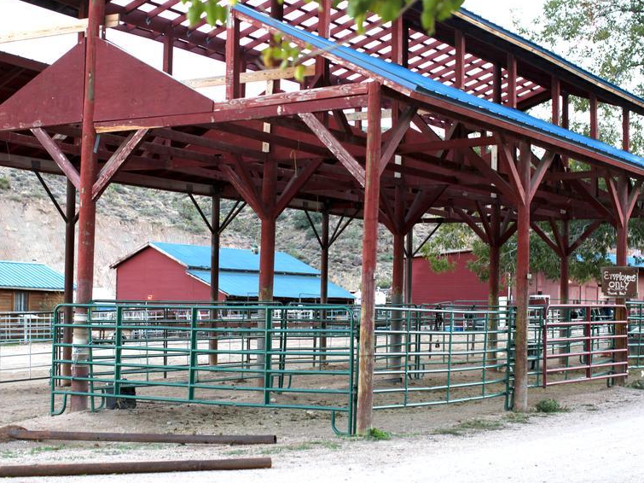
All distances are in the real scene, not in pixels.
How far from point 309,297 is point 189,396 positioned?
31951 millimetres

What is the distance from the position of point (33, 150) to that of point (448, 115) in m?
8.81

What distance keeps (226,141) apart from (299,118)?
4.52 metres

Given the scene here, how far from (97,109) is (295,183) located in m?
3.28

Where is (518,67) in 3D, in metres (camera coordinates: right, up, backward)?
(4.31, 3.81, -20.89)

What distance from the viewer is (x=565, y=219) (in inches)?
931

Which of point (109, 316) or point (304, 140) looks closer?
point (304, 140)

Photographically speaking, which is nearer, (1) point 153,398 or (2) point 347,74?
(1) point 153,398

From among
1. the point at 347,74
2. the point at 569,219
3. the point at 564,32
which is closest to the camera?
the point at 347,74

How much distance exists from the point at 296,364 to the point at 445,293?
27.2 metres

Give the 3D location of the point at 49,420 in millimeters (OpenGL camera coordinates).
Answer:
(-3499, -2298, -12109)

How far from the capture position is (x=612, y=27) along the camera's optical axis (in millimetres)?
31333

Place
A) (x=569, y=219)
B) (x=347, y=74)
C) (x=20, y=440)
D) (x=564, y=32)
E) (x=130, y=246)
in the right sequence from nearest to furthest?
(x=20, y=440) → (x=347, y=74) → (x=569, y=219) → (x=564, y=32) → (x=130, y=246)

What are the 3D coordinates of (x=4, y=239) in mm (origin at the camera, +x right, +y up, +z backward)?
(-24323, 159, -71870)

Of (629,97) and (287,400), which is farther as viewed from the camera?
(629,97)

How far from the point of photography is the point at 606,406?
1455cm

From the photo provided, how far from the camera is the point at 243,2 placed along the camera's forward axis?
1546cm

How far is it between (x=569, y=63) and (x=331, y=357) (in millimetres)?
9130

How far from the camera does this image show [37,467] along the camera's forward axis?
8508mm

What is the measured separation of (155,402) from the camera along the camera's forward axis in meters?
13.9

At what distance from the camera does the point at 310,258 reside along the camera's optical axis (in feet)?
259

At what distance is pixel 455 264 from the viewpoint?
40291 mm

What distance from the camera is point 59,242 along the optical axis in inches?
2974
